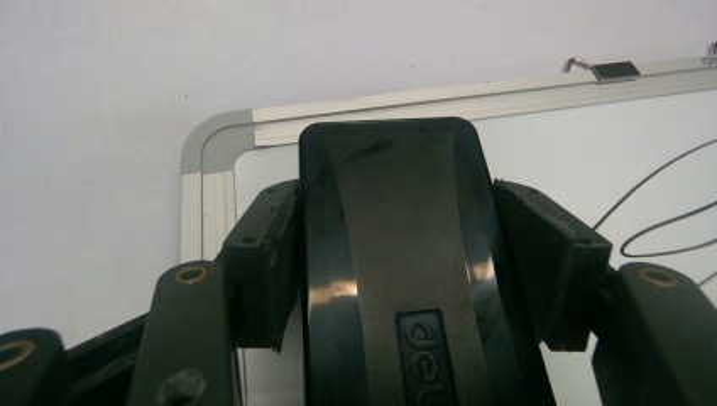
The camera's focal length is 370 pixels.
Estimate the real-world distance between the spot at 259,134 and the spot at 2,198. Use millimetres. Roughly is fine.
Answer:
93 mm
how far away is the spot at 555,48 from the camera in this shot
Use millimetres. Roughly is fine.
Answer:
178 mm
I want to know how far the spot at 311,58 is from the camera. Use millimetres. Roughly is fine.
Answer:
168 mm
